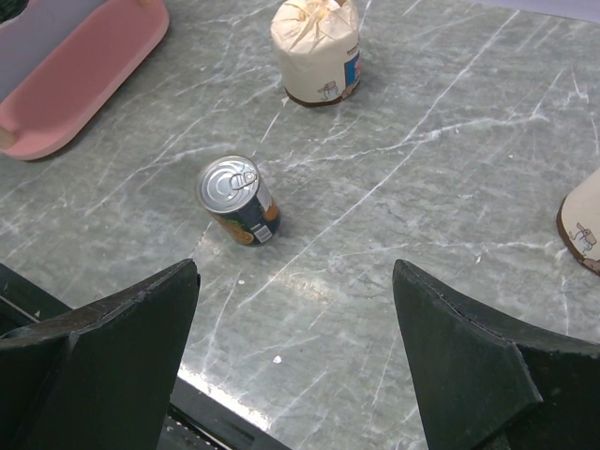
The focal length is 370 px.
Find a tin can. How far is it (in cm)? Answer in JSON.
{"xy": [232, 191], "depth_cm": 40.4}
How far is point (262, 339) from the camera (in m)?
0.44
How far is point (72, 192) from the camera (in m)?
0.58
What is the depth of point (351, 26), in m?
0.46
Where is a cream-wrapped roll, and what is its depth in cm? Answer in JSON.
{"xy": [313, 32], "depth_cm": 46.0}
